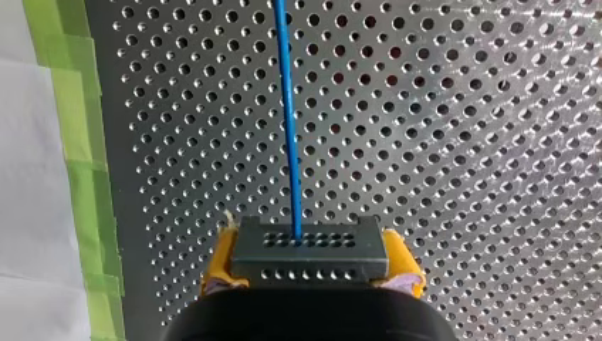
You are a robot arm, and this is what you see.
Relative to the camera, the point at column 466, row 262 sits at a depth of 383mm.
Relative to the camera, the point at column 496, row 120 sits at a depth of 325mm.
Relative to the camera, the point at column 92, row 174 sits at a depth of 389mm.
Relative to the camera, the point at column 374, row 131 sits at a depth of 340mm.
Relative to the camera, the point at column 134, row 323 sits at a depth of 467mm.
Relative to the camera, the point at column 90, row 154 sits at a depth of 380mm.
